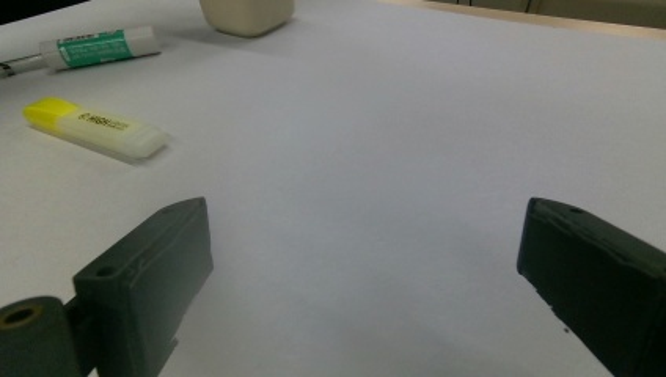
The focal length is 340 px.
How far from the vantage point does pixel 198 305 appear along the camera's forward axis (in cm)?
14.0

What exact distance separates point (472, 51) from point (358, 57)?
10.0cm

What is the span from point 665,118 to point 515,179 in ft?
0.400

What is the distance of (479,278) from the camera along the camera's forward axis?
0.464 ft

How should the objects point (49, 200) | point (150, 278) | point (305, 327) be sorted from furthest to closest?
point (49, 200), point (305, 327), point (150, 278)

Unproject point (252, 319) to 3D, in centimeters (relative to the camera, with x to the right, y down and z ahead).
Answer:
(-3.2, 5.2, 13.5)

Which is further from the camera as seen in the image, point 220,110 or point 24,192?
point 220,110

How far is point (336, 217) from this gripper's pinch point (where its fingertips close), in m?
0.059

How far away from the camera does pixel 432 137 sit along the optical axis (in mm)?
212

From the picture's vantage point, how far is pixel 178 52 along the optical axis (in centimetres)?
33.6

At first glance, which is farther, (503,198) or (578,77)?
(578,77)

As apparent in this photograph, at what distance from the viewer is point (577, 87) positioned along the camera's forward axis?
24.7cm

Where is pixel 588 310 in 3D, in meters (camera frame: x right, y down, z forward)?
(0.054, 0.026, 0.071)

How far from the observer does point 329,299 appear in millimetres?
139

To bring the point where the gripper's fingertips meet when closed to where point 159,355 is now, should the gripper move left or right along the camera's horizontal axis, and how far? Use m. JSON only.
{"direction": "left", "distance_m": 0.041}

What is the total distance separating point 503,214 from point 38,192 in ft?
0.842

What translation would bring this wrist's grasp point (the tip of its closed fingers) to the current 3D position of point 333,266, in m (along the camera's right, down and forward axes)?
(-0.008, 0.028, 0.038)

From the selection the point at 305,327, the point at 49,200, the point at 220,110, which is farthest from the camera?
the point at 220,110

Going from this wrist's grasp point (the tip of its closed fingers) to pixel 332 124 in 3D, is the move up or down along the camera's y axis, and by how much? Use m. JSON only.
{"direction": "up", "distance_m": 0.049}

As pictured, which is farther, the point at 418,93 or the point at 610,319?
the point at 418,93

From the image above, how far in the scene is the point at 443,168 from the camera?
19.1cm

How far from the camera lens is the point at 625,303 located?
0.204ft

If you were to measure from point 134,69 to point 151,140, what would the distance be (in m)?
0.146

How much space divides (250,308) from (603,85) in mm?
283

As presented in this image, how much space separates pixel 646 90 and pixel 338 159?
226mm

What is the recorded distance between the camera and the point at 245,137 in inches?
8.83

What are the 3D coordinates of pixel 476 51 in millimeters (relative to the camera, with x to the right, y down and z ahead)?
(127, -121, 299)
